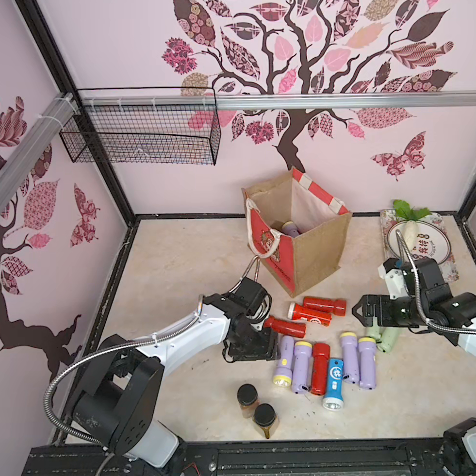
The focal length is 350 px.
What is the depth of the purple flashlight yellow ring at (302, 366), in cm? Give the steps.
Actual span ≈ 12.2 cm
Opposite edges: (302, 341), (302, 391)
Apparent span = 391 - 341 = 50 px
Distance from the camera = focal length · actual span / apparent span = 350 · 12.2 / 50 = 85.4 cm
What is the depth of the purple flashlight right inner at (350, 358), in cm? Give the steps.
Actual span ≈ 12.8 cm
Opposite edges: (347, 331), (353, 384)
Apparent span = √((353 - 347)² + (384 - 331)²) = 53 px
Distance from the camera = focal length · actual span / apparent span = 350 · 12.8 / 53 = 84.5 cm
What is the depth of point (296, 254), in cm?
88.7
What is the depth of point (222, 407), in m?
0.83
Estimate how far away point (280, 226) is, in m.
1.16
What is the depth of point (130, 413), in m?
0.44
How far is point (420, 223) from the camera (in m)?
1.19
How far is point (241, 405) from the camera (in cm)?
75.4
